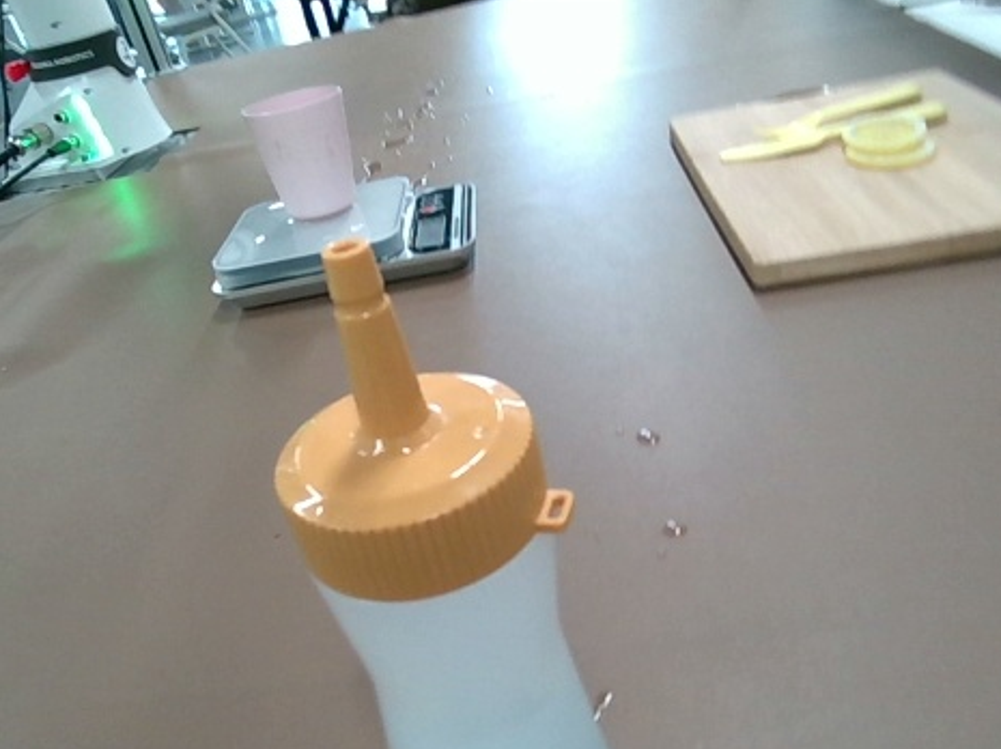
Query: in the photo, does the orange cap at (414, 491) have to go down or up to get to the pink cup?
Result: up
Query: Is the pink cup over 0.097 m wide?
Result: no
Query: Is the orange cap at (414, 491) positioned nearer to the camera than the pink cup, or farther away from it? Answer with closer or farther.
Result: closer
